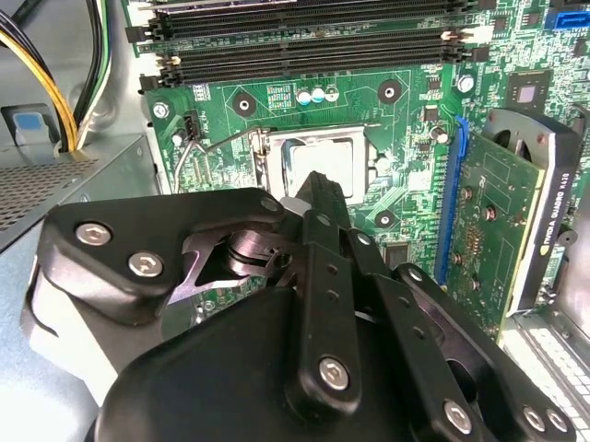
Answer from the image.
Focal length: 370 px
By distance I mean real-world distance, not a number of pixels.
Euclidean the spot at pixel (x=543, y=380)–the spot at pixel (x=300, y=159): 0.198 m
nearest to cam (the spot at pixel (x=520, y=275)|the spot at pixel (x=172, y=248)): the spot at pixel (x=172, y=248)
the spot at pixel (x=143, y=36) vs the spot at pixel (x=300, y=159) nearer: the spot at pixel (x=143, y=36)
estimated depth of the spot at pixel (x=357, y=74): 0.185 m
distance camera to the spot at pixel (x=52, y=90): 0.155 m
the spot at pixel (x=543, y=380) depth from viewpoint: 0.219 m
